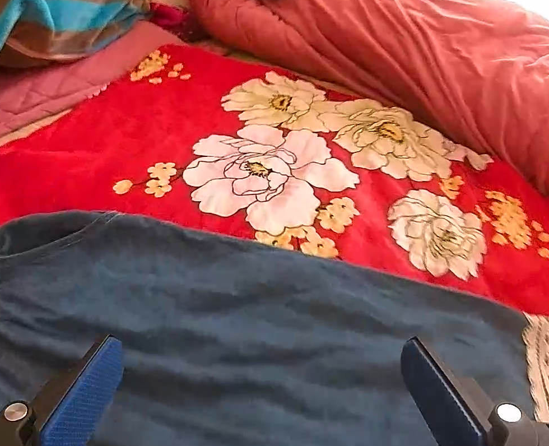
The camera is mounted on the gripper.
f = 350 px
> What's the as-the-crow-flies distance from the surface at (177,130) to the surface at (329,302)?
roughly 260 mm
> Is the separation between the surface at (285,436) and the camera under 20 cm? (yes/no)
yes
